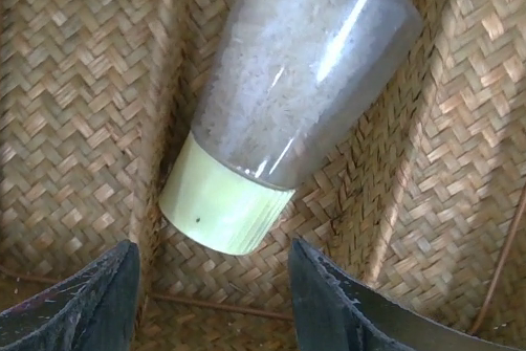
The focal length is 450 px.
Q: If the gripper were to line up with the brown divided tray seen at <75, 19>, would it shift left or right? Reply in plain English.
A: Pretty sure it's left.
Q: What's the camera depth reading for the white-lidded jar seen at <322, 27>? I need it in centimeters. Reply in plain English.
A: It's roughly 14.4 centimeters from the lens.
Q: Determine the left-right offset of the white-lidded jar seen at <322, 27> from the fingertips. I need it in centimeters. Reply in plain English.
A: 3.5 centimeters right to line up with the white-lidded jar seen at <322, 27>.
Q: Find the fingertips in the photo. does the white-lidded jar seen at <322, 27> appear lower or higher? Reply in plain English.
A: The white-lidded jar seen at <322, 27> is higher in the photo.
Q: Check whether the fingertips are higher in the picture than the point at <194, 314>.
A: Yes.
